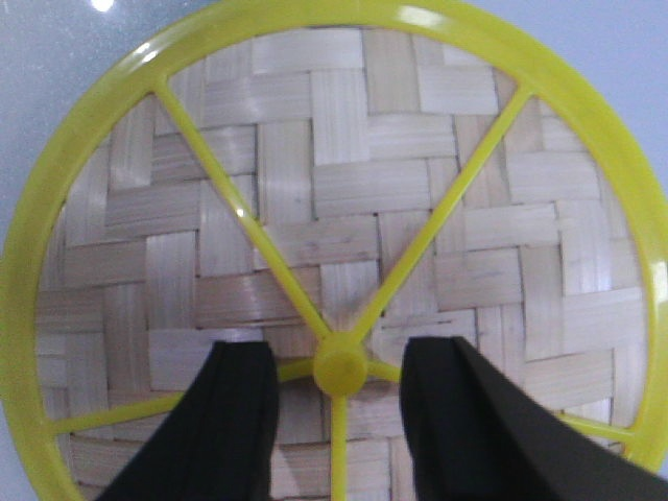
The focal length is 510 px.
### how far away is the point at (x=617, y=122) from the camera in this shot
15.9 centimeters

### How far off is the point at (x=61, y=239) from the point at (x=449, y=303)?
11.8 centimeters

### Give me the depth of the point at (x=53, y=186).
16.0 centimeters

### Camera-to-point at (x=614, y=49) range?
17.9 centimeters

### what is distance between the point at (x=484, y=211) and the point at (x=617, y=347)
5.9 centimeters

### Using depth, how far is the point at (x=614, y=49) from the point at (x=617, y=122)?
3.7 centimeters

